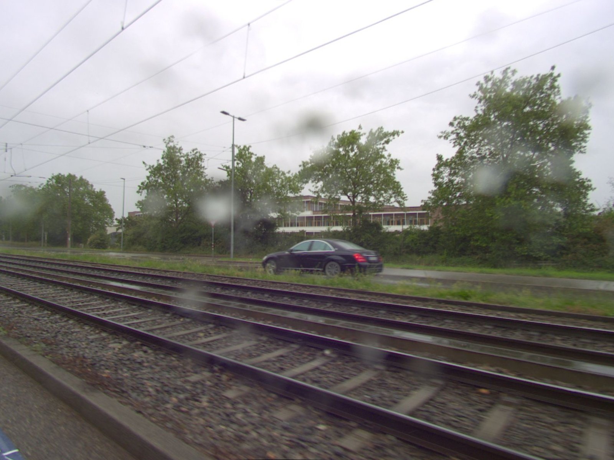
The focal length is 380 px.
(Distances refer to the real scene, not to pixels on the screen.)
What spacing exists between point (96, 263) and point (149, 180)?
2794cm

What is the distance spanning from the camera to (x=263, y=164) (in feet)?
127

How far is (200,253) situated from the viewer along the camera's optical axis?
43.1 m

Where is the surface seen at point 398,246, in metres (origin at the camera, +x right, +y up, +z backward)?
(7.48, -1.31, -32.26)

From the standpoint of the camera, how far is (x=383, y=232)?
35.1 m

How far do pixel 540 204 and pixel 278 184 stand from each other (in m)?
24.0

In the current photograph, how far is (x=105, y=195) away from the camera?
7517 cm

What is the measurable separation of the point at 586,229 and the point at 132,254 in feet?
156

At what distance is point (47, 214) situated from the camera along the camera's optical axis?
222ft

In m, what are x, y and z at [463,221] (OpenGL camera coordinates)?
(11.72, 0.59, -29.58)

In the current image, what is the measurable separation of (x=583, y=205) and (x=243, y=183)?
1140 inches

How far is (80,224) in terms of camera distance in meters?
70.2

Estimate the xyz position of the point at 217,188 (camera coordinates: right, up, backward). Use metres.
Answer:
(-10.83, 4.90, -45.26)

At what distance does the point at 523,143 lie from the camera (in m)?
26.4

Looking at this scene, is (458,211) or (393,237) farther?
(393,237)

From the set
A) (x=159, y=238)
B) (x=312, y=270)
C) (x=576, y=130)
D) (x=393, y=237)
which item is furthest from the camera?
(x=159, y=238)

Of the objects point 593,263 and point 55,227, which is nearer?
point 593,263

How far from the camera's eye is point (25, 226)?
2999 inches

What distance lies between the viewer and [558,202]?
25617mm

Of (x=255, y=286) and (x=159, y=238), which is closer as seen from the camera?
(x=255, y=286)

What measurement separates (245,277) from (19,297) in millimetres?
6423

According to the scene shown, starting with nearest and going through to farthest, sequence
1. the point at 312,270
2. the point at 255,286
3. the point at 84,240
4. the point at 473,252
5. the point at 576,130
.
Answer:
the point at 255,286
the point at 312,270
the point at 576,130
the point at 473,252
the point at 84,240

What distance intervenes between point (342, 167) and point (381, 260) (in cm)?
2028
